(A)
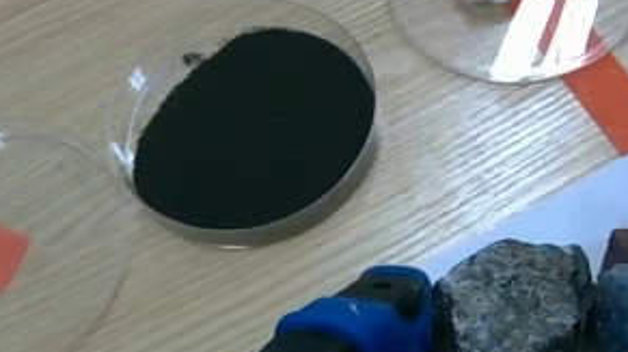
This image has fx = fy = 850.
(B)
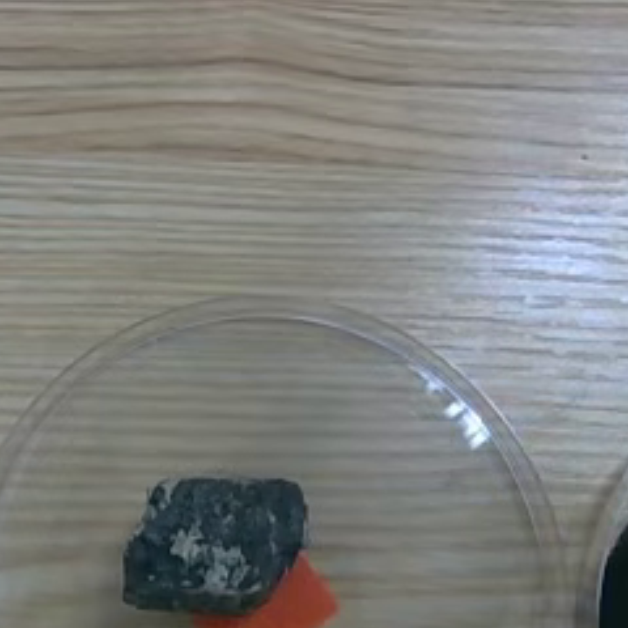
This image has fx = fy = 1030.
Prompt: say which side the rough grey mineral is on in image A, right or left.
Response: right

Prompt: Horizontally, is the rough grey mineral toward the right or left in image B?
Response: left

